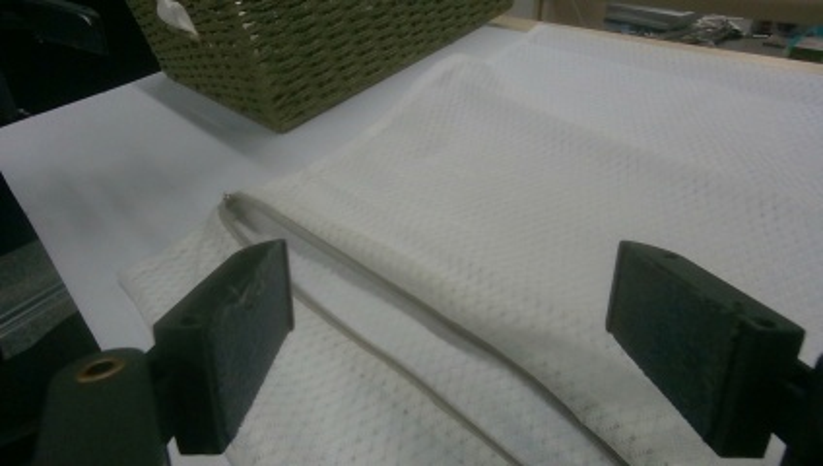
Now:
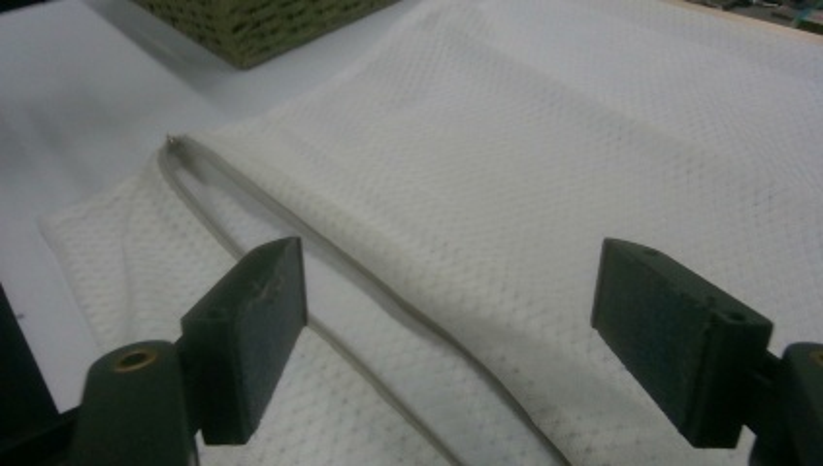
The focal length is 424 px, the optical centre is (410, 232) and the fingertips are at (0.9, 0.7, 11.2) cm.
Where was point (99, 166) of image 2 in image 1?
[168, 224]
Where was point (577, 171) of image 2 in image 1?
[593, 198]
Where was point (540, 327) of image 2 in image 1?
[575, 335]
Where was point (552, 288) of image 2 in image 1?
[582, 301]
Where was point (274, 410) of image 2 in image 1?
[342, 424]
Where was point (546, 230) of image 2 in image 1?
[570, 251]
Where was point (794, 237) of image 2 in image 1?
[803, 242]
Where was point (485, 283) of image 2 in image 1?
[521, 301]
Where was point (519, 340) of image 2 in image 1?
[557, 348]
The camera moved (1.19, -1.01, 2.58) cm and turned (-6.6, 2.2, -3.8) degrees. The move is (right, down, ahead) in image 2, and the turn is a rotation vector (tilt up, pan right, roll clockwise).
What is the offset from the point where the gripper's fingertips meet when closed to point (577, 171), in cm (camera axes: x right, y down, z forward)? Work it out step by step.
In image 1: (593, 198)
Lens distortion: small
Corrected for the turn = (593, 198) rotated by (6.6, -2.2, 3.8) degrees = (580, 161)
Disparity in y = 161 - 171 = -10 px
Pixels from centre = 161 - 232 = -71 px
Depth = (focal length * move down - pixels from centre * move ahead) / disparity = (424 * (-1.01) - (-71) * 2.58) / (-10) = (-428.24 - (-183.18)) / (-10) = -245.06 / (-10) = 24.5 cm
Right of the camera = (x - centre x) * depth / focal length = (577 - 410) * 24.5 / 424 = 9.6 cm
Down from the camera = (y - centre y) * depth / focal length = (171 - 232) * 24.5 / 424 = -3.5 cm
From the fingertips = (right, down, depth) - fingertips = (9.6, -3.5, 24.5) - (0.9, 0.7, 11.2) = (8.7, -4.2, 13.3) cm
Between the fingers? no
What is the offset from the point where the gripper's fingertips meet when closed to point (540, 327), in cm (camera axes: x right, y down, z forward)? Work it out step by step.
In image 1: (575, 335)
Lens distortion: small
Corrected for the turn = (575, 335) rotated by (6.6, -2.2, 3.8) degrees = (548, 293)
Disparity in y = 293 - 327 = -34 px
Pixels from centre = 293 - 232 = 61 px
Depth = (focal length * move down - pixels from centre * move ahead) / disparity = (424 * (-1.01) - 61 * 2.58) / (-34) = (-428.24 - 157.38) / (-34) = -585.62 / (-34) = 17.2 cm
Right of the camera = (x - centre x) * depth / focal length = (540 - 410) * 17.2 / 424 = 5.3 cm
Down from the camera = (y - centre y) * depth / focal length = (327 - 232) * 17.2 / 424 = 3.9 cm
From the fingertips = (right, down, depth) - fingertips = (5.3, 3.9, 17.2) - (0.9, 0.7, 11.2) = (4.4, 3.2, 6.0) cm
Between the fingers? no
